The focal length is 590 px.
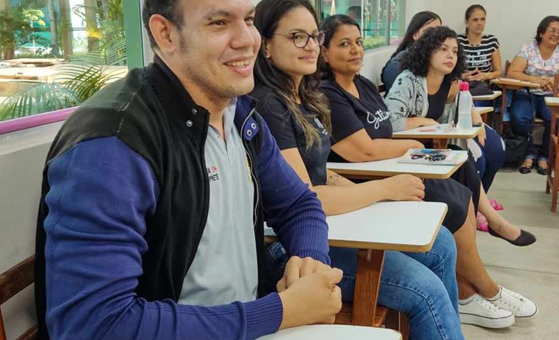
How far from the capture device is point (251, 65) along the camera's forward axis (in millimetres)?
1160

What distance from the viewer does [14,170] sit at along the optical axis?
1208 millimetres

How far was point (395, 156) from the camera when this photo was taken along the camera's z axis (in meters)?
2.40

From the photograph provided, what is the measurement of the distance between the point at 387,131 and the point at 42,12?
5.10 ft

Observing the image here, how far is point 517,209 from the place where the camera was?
12.9 ft

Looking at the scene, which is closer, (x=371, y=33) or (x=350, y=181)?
(x=350, y=181)

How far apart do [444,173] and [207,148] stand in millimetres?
1141

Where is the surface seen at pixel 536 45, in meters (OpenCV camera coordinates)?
(2.42, -1.17, 5.64)

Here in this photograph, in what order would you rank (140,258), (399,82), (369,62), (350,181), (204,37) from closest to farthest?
(140,258) → (204,37) → (350,181) → (399,82) → (369,62)

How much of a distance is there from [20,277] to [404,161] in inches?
61.5

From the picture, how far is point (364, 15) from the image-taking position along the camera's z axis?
506 cm

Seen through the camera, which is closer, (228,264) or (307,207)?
(228,264)

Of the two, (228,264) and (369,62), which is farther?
(369,62)

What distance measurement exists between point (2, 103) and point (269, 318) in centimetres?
89

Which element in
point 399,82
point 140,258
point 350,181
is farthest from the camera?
point 399,82

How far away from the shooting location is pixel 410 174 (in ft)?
6.59

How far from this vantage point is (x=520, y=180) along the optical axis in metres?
4.71

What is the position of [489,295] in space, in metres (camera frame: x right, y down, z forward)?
(0.81, 0.48, 2.32)

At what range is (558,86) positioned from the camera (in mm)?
4524

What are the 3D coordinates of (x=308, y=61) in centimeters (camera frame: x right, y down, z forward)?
(10, -35, 193)

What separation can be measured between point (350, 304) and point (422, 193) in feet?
1.41

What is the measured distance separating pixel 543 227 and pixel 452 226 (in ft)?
5.44

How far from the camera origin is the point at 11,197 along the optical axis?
119 centimetres
